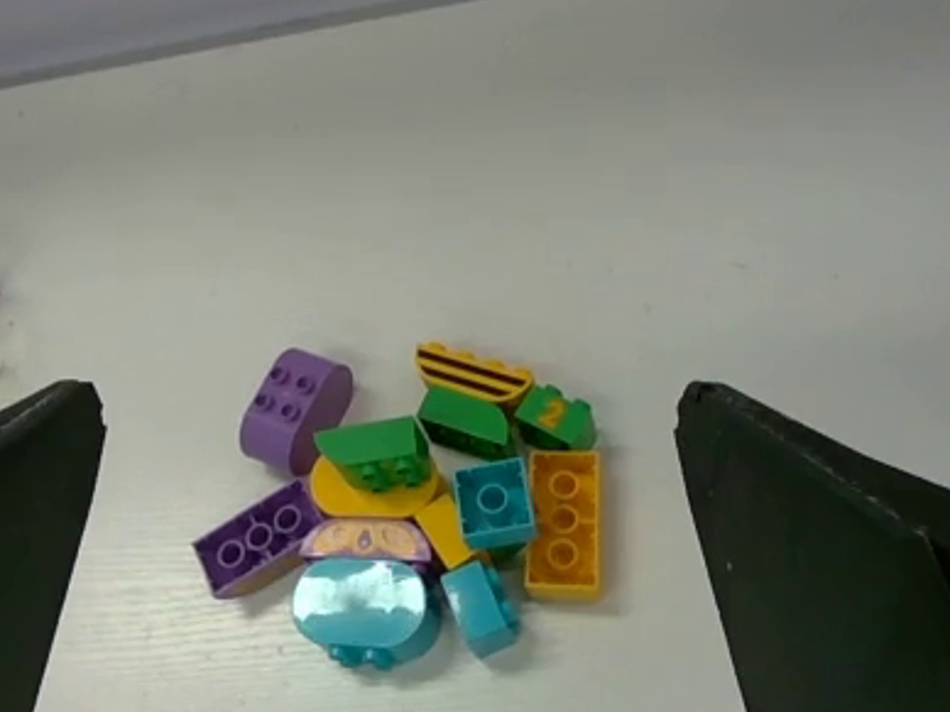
Q1. If a robot that mixes up left and right were told to grab the one on the right in this view, which of the teal square plastic brick near (493, 490) or the purple rectangular plastic brick near (302, 400) would it grab?
A1. the purple rectangular plastic brick

Q2. Imagine showing someone this image flipped left-to-right; which object would they see farther left, the teal square plastic brick near (493, 490) or the purple rectangular plastic brick near (302, 400)?
A2. the teal square plastic brick

